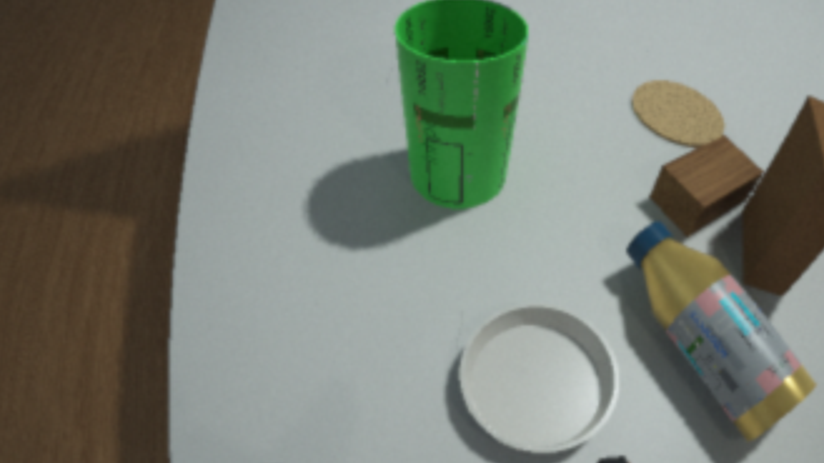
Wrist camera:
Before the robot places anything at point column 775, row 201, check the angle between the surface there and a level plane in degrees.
90
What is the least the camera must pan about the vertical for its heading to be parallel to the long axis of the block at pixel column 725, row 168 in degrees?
65
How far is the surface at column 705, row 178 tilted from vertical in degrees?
90
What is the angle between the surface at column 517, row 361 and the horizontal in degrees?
0
